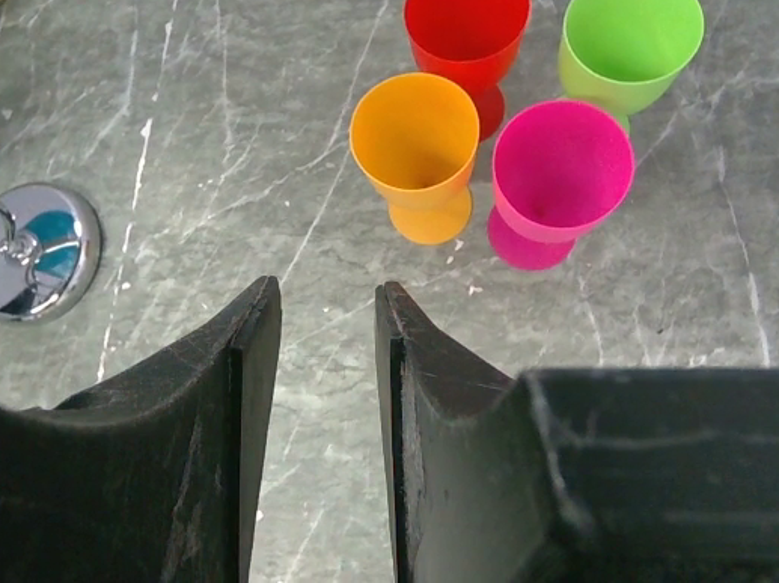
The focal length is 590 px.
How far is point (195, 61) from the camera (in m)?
0.627
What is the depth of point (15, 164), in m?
0.637
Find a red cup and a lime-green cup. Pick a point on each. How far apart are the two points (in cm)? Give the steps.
Red cup: at (467, 3), depth ~ 44.0 cm
Lime-green cup: at (635, 18), depth ~ 41.2 cm
Offset across the image ~ 11.4 cm
Depth offset = 44.0 - 41.2 = 2.8 cm
Distance = sqrt(offset across the image**2 + depth offset**2) = sqrt(11.4**2 + 2.8**2) = 11.7 cm
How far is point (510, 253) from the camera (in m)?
0.510
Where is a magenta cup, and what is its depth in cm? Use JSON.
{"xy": [565, 167], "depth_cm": 42.1}
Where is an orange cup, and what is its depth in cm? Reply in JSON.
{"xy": [415, 130], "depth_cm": 44.1}
